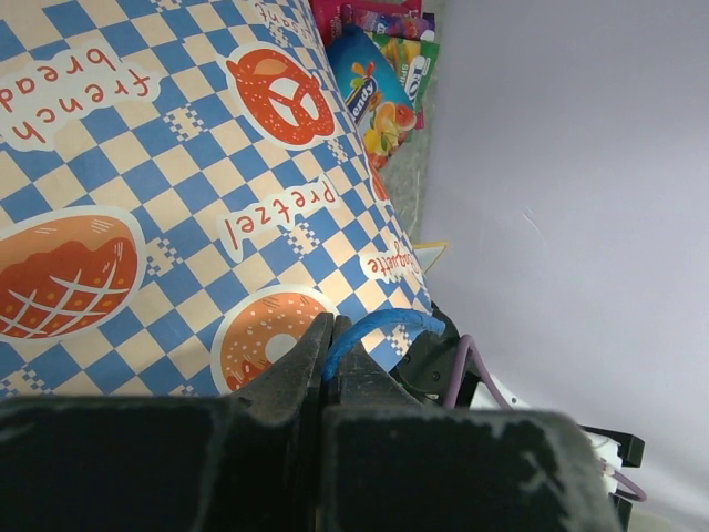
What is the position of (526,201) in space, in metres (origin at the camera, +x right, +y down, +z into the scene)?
(0.328, -0.128, 0.816)

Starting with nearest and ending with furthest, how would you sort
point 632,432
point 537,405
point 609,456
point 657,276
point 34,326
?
point 34,326, point 609,456, point 657,276, point 632,432, point 537,405

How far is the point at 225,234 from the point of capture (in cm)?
16.9

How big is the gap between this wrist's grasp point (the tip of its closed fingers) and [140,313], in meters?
0.078

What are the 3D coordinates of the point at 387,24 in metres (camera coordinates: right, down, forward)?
(0.043, -0.311, 0.549)

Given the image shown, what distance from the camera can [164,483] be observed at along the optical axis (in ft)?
0.103

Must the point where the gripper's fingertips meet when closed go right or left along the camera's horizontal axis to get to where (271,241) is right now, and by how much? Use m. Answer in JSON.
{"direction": "left", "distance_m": 0.034}

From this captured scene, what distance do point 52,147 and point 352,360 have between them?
0.134 meters

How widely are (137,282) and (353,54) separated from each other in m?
0.420

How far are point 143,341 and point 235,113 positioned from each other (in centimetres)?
9.7

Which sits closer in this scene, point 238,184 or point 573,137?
point 238,184

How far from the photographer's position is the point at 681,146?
2.195 feet

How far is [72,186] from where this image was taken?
0.152 meters

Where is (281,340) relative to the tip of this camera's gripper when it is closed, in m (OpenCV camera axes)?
(-0.028, 0.008, 0.015)

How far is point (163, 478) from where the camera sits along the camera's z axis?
3.2cm

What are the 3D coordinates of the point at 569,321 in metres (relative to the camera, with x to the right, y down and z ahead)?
(0.405, 0.099, 0.806)

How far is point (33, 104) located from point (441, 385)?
0.266 m

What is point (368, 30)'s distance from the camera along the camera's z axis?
53.4 centimetres

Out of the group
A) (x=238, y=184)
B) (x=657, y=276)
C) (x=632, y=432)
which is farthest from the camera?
(x=632, y=432)

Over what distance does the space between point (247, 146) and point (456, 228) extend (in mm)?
773

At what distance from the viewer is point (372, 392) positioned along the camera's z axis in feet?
0.268

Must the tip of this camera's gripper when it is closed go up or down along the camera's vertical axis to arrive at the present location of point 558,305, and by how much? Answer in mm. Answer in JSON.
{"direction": "down", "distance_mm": 49}

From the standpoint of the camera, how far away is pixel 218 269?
0.545 feet

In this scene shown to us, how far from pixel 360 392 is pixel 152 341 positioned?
101 millimetres

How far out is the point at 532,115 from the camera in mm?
786

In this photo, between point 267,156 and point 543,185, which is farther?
point 543,185
